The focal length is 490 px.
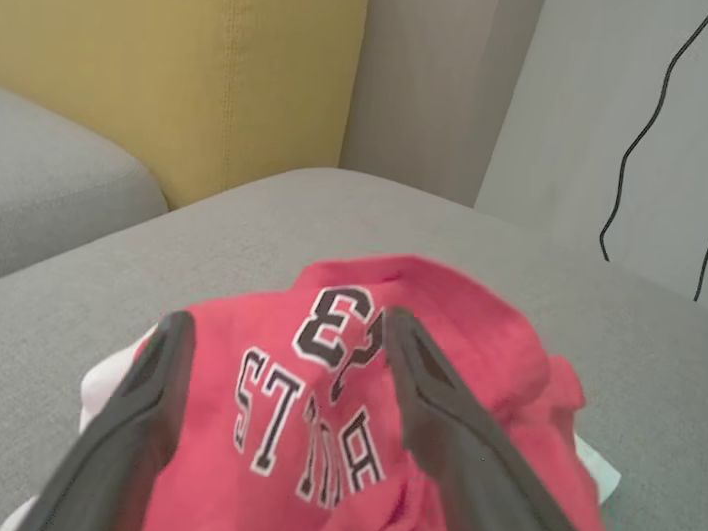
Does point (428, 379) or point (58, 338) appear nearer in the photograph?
point (428, 379)

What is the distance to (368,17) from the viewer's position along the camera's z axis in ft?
2.502

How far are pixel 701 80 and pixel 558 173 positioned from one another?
221mm

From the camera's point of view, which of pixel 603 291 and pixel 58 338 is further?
pixel 603 291

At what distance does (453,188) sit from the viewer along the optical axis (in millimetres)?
845

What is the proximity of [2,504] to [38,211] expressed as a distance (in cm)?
40.1

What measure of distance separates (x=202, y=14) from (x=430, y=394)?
23.04 inches

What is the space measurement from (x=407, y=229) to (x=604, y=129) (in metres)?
0.491

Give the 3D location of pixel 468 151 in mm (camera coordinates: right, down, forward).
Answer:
(182, -184, 829)

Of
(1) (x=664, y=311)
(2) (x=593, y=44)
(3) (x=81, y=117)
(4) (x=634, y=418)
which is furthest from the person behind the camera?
(2) (x=593, y=44)

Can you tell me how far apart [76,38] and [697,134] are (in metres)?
0.893

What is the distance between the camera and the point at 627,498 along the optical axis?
276 millimetres

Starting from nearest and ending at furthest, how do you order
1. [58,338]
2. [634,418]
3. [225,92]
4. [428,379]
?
[428,379] < [58,338] < [634,418] < [225,92]

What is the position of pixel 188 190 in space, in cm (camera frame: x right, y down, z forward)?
(-22.4, -10.2, 64.4)

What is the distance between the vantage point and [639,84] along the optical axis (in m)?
0.779

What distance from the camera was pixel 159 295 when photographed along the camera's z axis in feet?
1.072

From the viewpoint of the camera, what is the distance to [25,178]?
51.4 cm

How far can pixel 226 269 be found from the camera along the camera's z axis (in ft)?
1.228

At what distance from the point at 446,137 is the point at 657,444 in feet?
1.813

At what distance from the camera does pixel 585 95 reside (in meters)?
0.818

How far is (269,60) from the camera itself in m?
0.620

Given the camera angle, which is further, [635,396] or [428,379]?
[635,396]

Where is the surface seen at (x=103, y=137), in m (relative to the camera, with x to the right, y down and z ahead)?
(-0.363, -0.188, 0.673)
